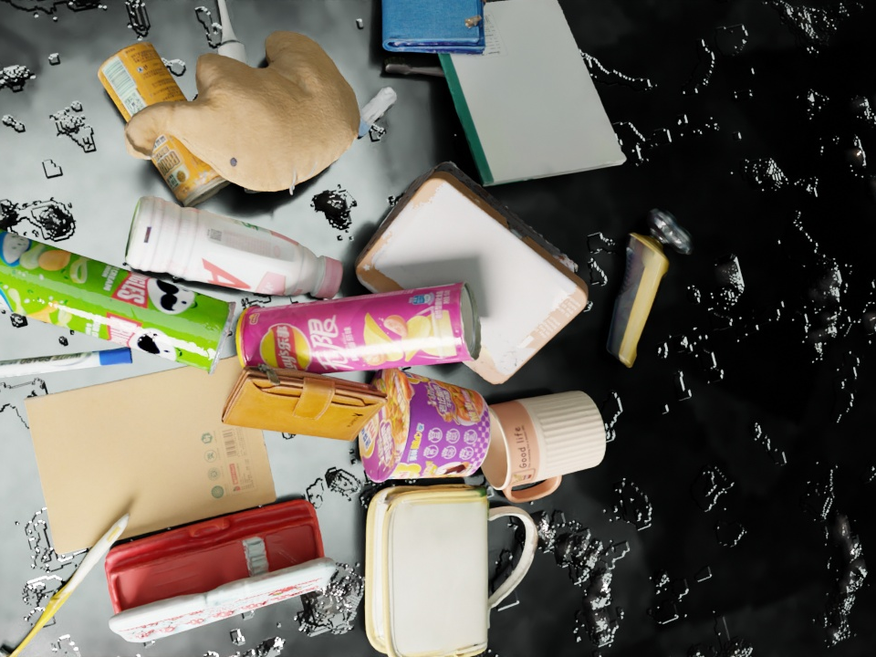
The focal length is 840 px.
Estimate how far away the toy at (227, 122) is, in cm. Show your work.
Edge pixels: (125, 125), (360, 125)
Actual size ≈ 21.0 cm
Size in pixels = 360 - 125 = 235 px
Distance = focal length × actual size / size in pixels = 840 × 21.0 / 235 = 75.1 cm
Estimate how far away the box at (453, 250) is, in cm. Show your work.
Edge pixels: (391, 207), (553, 338)
Actual size ≈ 19.3 cm
Size in pixels = √((553 - 391)² + (338 - 207)²) = 208 px
Distance = focal length × actual size / size in pixels = 840 × 19.3 / 208 = 77.9 cm
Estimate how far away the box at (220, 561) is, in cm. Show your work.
Edge pixels: (109, 625), (334, 561)
Actual size ≈ 21.1 cm
Size in pixels = √((334 - 109)² + (625 - 561)²) = 234 px
Distance = focal length × actual size / size in pixels = 840 × 21.1 / 234 = 75.7 cm
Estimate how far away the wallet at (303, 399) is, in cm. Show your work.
Edge pixels: (230, 393), (376, 414)
Actual size ≈ 13.5 cm
Size in pixels = √((376 - 230)² + (414 - 393)²) = 148 px
Distance = focal length × actual size / size in pixels = 840 × 13.5 / 148 = 76.6 cm
